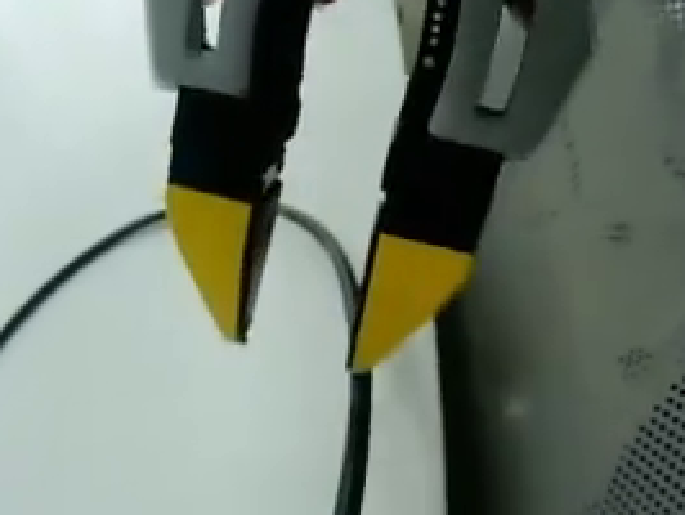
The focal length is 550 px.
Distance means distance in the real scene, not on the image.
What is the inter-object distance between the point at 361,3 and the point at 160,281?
0.957 feet

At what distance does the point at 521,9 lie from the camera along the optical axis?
8.3cm

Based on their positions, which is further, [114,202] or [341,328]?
[114,202]

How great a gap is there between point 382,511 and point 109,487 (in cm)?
11.4

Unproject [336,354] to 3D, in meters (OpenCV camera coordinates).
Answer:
(-0.003, 0.040, 0.223)

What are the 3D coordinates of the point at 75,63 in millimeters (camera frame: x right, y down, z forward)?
(-246, -190, 447)

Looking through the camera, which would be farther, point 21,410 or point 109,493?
point 21,410

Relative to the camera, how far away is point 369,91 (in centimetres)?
33.4

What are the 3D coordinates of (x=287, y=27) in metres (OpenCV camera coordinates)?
(-0.010, -0.045, 0.099)

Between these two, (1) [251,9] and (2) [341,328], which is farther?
(2) [341,328]

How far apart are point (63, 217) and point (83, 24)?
32.5 cm

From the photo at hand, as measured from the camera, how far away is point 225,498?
0.625 feet

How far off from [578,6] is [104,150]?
33.3 cm

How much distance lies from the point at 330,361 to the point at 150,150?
0.20 metres

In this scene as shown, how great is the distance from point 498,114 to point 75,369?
227 millimetres

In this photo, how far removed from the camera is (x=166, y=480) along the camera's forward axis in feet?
0.65

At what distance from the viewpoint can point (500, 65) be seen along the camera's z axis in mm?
90

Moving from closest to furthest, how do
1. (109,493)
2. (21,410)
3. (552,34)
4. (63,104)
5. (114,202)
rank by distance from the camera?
(552,34) → (109,493) → (21,410) → (114,202) → (63,104)

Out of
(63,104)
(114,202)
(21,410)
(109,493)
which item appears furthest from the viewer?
(63,104)

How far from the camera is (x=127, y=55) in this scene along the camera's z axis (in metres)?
0.43

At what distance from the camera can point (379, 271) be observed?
0.11 metres

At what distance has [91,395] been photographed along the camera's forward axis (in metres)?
0.23

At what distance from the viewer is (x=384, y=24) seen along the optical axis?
1.282 ft
